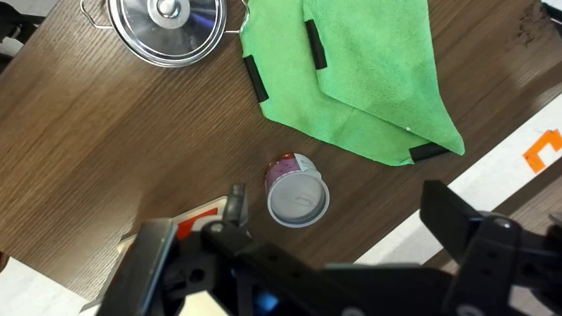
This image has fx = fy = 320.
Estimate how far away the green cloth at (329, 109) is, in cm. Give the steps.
Actual size ~ 20.9 cm
Endpoints: (249, 20), (374, 159)
Apparent size = sqrt((374 - 249)**2 + (159 - 20)**2) = 187 px
Distance from the camera = focal length * actual size / apparent size = 320 * 20.9 / 187 = 35.8 cm
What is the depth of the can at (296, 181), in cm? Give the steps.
Actual size ~ 8.2 cm
Endpoints: (293, 153), (301, 226)
Apparent size = sqrt((301 - 293)**2 + (226 - 153)**2) = 73 px
Distance from the camera = focal length * actual size / apparent size = 320 * 8.2 / 73 = 35.9 cm
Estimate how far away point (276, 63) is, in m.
0.33
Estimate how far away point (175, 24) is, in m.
0.29
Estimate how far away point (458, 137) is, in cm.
35.2
